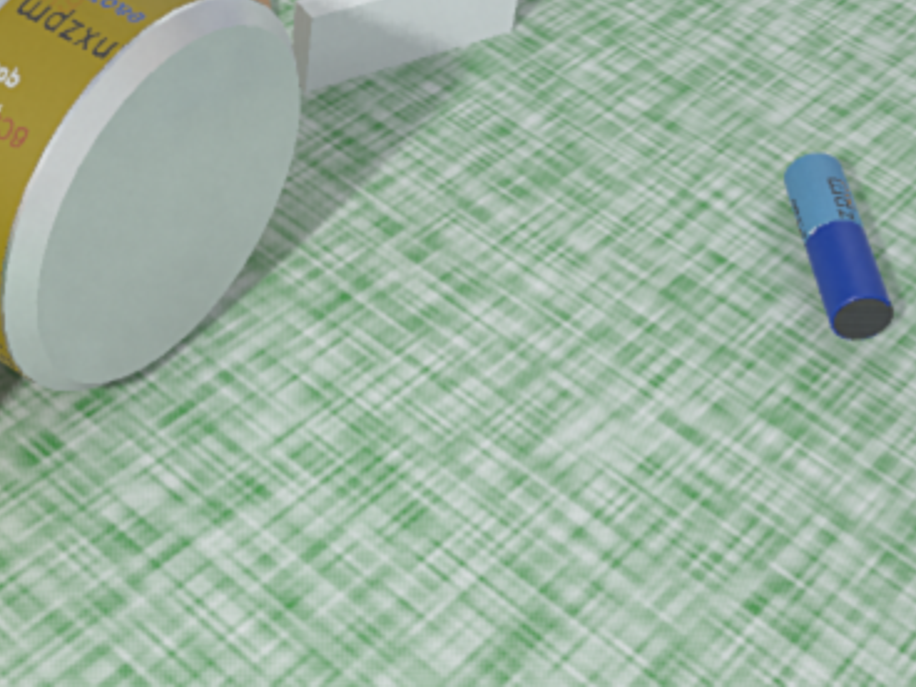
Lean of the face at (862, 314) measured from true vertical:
0°
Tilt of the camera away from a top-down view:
45°
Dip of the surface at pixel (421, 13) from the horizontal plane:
90°
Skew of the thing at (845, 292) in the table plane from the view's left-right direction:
86°
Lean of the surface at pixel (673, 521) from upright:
90°
